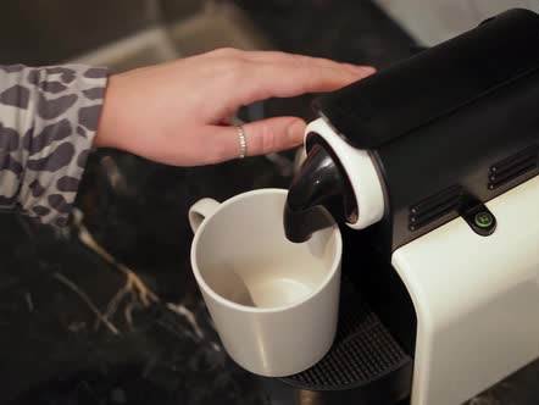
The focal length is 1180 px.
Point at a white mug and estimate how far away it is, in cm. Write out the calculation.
Position in the image: (265, 282)
Edge pixels: (226, 201), (309, 367)
Apparent span = sqrt((309 - 226)^2 + (367 - 201)^2) = 186 px
True span: about 11.4 cm
Depth = focal length * true span / apparent span = 1180 * 11.4 / 186 = 72.3 cm
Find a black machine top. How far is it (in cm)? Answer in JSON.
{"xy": [451, 126], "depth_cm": 65.5}
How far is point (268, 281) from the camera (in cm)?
77.8
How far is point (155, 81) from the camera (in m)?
0.74
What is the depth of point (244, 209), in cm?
72.5
